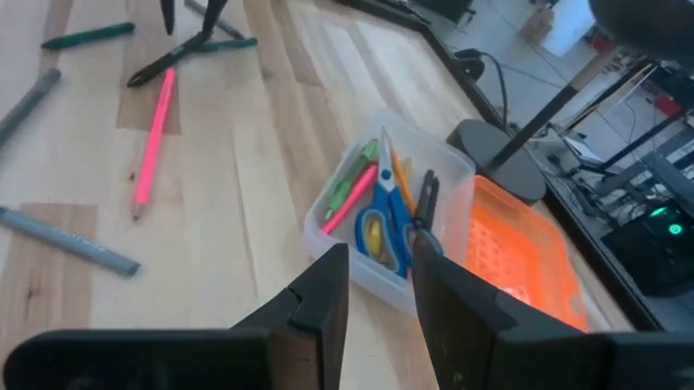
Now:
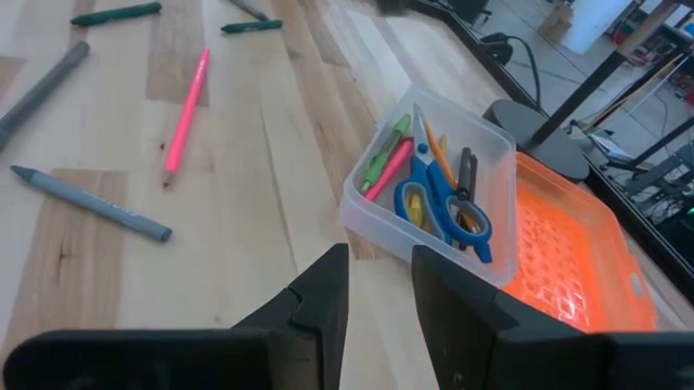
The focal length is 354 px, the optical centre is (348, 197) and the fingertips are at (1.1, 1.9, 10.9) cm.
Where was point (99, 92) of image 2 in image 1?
[70, 122]
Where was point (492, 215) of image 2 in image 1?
[448, 238]
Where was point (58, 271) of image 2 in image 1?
[26, 308]
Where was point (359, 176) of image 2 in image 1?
[322, 204]
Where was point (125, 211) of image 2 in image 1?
[94, 246]
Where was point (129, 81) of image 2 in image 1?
[100, 109]
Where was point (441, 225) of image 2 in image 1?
[397, 253]
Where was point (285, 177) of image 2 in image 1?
[252, 205]
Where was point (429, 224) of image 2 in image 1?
[386, 253]
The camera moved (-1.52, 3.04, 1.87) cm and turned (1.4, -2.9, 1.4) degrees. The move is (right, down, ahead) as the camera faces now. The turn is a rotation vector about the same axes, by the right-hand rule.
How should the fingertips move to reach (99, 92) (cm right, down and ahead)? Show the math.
Match in image 1: (70, 122)
Lens distortion: small
With the camera's turn undone = (70, 122) rotated by (-1.4, 2.9, -1.4) degrees = (97, 140)
Parallax in y = 140 - 92 = 48 px
Pixels from centre = 140 - 197 = -57 px
Depth = (focal length * move down - pixels from centre * move ahead) / parallax = (354 * 3.04 - (-57) * 1.87) / 48 = (1076.16 - (-106.59)) / 48 = 1182.75 / 48 = 24.6 cm
Right of the camera ≈ -17.6 cm
Down from the camera ≈ -7.4 cm
From the fingertips = (right, down, depth) - fingertips = (-17.6, -7.4, 24.6) - (1.1, 1.9, 10.9) = (-18.7, -9.3, 13.7) cm
Would closing now pinch that exact spot? no
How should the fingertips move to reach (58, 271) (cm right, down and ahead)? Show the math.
Match in image 1: (26, 308)
Lens distortion: small
With the camera's turn undone = (26, 308) rotated by (-1.4, 2.9, -1.4) degrees = (58, 320)
Parallax in y = 320 - 271 = 49 px
Pixels from centre = 320 - 197 = 123 px
Depth = (focal length * move down - pixels from centre * move ahead) / parallax = (354 * 3.04 - 123 * 1.87) / 49 = (1076.16 - 230.01) / 49 = 846.15 / 49 = 17.3 cm
Right of the camera ≈ -14.4 cm
Down from the camera ≈ 3.7 cm
From the fingertips = (right, down, depth) - fingertips = (-14.4, 3.7, 17.3) - (1.1, 1.9, 10.9) = (-15.5, 1.8, 6.4) cm
Would closing now pinch that exact spot? no
